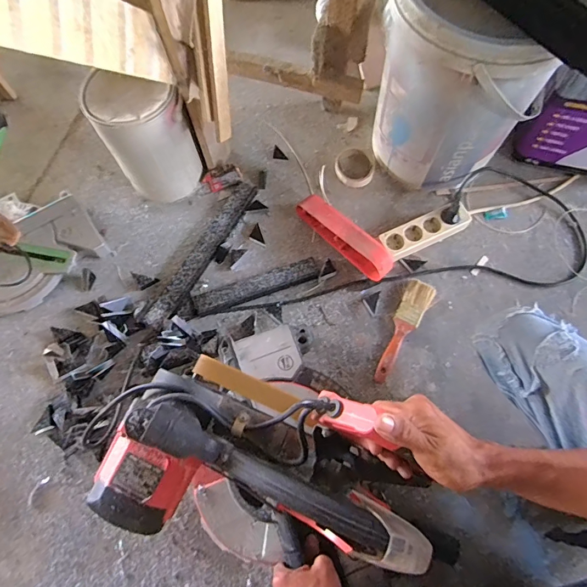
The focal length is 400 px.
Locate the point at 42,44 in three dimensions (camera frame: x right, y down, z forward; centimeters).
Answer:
(-27.1, -26.9, 43.2)

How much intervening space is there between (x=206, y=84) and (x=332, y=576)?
75.0 centimetres

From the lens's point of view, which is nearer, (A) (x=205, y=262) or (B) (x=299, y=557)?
(B) (x=299, y=557)

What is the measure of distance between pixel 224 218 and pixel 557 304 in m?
0.700

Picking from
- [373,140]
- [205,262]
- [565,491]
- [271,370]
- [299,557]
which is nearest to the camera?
[565,491]

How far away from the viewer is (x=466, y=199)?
35.07 inches

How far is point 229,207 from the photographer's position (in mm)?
867

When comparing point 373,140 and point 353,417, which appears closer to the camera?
point 353,417

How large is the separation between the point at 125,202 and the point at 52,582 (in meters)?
0.717

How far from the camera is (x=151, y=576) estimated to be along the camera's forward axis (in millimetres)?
650

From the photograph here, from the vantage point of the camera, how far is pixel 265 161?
929mm

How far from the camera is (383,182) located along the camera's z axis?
90.1 cm

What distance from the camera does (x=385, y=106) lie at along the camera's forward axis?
78.1cm

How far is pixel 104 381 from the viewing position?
2.487ft

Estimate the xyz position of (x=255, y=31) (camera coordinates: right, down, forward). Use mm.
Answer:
(-103, -707, 1080)

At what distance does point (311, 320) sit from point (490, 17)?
56.3cm

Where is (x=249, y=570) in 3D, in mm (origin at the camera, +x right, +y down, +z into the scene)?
(-71, 449, 647)

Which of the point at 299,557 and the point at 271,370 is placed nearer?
the point at 299,557

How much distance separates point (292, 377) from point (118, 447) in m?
0.306

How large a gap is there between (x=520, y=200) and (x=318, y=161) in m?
0.456

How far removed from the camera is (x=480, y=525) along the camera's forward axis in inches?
26.09

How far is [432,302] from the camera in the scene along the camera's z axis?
31.05 inches

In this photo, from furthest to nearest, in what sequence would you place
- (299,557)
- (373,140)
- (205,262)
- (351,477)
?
1. (373,140)
2. (205,262)
3. (299,557)
4. (351,477)
